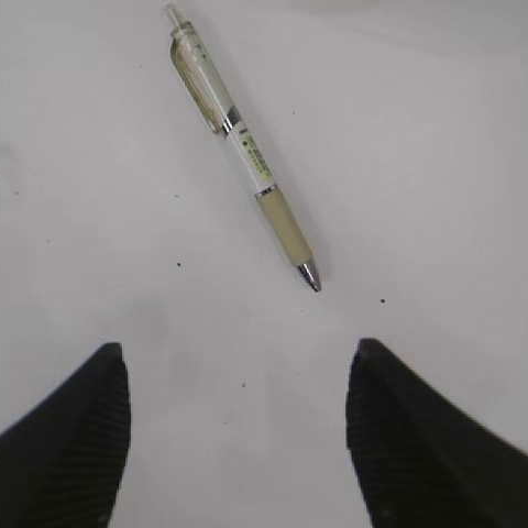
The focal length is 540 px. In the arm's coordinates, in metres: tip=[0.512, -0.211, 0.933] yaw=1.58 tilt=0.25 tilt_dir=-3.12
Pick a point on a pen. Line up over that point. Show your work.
Pen: pixel (193, 63)
Going straight down, the gripper lands at: (231, 244)
Gap right in the image ≈ -0.017 m
Gap up in the image ≈ 0.083 m
Image right, in the arm's axes = (cos(yaw), sin(yaw)) = (cos(1.58), sin(1.58)) = (-0.009, 1.000)
Image up, in the arm's axes = (-sin(yaw), cos(yaw)) = (-1.000, -0.009)
Move = gap right · image right + gap up · image up = -0.017 · (-0.009, 1.000) + 0.083 · (-1.000, -0.009) = (-0.083, -0.018) m
New position = tip + move = (0.512, -0.211) + (-0.083, -0.018) = (0.429, -0.229) m
Distance to move = √((-0.083)² + (-0.018)²) = 0.085 m
Lined up before moving (within 0.02 m)? 0.085 ≥ 0.02, so no
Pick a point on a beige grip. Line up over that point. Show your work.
Beige grip: pixel (274, 204)
Going straight down, the gripper lands at: (231, 244)
Gap right in the image ≈ 0.020 m
Gap up in the image ≈ 0.020 m
Image right, in the arm's axes = (cos(yaw), sin(yaw)) = (cos(1.58), sin(1.58)) = (-0.009, 1.000)
Image up, in the arm's axes = (-sin(yaw), cos(yaw)) = (-1.000, -0.009)
Move = gap right · image right + gap up · image up = 0.020 · (-0.009, 1.000) + 0.020 · (-1.000, -0.009) = (-0.020, 0.020) m
New position = tip + move = (0.512, -0.211) + (-0.020, 0.020) = (0.492, -0.191) m
Distance to move = √((-0.020)² + 0.020²) = 0.028 m
Lined up before moving (within 0.02 m)? 0.028 ≥ 0.02, so no
